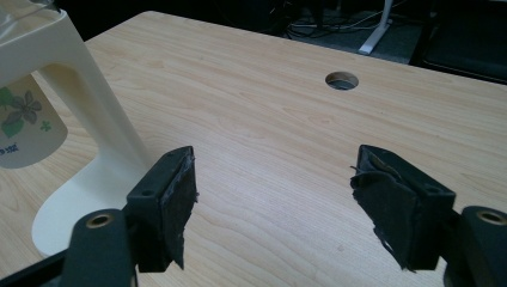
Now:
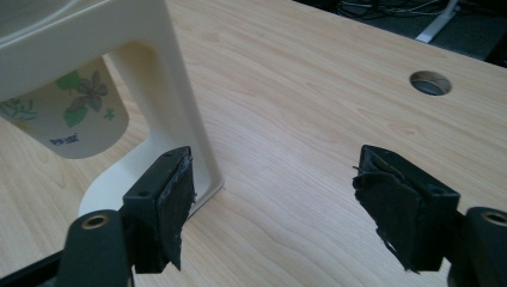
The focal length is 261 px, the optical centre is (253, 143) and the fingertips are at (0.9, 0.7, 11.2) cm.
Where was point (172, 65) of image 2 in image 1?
[94, 80]
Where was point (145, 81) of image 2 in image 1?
[77, 99]
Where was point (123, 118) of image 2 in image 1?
[61, 130]
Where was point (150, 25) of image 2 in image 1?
[66, 50]
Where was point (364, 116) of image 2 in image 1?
[288, 113]
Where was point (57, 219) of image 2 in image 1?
[12, 240]
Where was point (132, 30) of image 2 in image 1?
[51, 55]
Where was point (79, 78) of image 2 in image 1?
[12, 97]
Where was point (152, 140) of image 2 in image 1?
[101, 157]
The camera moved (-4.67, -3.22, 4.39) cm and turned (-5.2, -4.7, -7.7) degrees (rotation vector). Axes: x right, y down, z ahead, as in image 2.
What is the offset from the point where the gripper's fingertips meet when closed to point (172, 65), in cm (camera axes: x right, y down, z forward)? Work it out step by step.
Same point in image 1: (94, 80)
Lens distortion: small
Without the rotation = (94, 80) rotated by (5.2, 4.7, 7.7) degrees = (129, 38)
Shift in x = 129 - 172 = -43 px
Pixels from centre = 129 - 253 = -124 px
Depth = (focal length · move right - pixels from centre · move ahead) / shift = (261 · (-4.67) - (-124) · 4.39) / (-43) = (-1218.87 - (-544.36)) / (-43) = -674.51 / (-43) = 15.7 cm
Right of the camera = (x - centre x) · depth / focal length = (172 - 253) · 15.7 / 261 = -4.9 cm
Down from the camera = (y - centre y) · depth / focal length = (65 - 143) · 15.7 / 261 = -4.7 cm
Offset = (right, down, depth) - fingertips = (-4.9, -4.7, 15.7) - (0.9, 0.7, 11.2) = (-5.8, -5.4, 4.5) cm
Is that point where the fingertips would close? no
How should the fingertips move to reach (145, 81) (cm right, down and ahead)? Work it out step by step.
Same point in image 1: (77, 99)
Lens distortion: small
Without the rotation = (77, 99) rotated by (5.2, 4.7, 7.7) degrees = (112, 56)
Shift in x = 112 - 145 = -33 px
Pixels from centre = 112 - 253 = -141 px
Depth = (focal length · move right - pixels from centre · move ahead) / shift = (261 · (-4.67) - (-141) · 4.39) / (-33) = (-1218.87 - (-618.99)) / (-33) = -599.88 / (-33) = 18.2 cm
Right of the camera = (x - centre x) · depth / focal length = (145 - 253) · 18.2 / 261 = -7.5 cm
Down from the camera = (y - centre y) · depth / focal length = (81 - 143) · 18.2 / 261 = -4.3 cm
Offset = (right, down, depth) - fingertips = (-7.5, -4.3, 18.2) - (0.9, 0.7, 11.2) = (-8.4, -5.0, 7.0) cm
Is that point where the fingertips would close? no
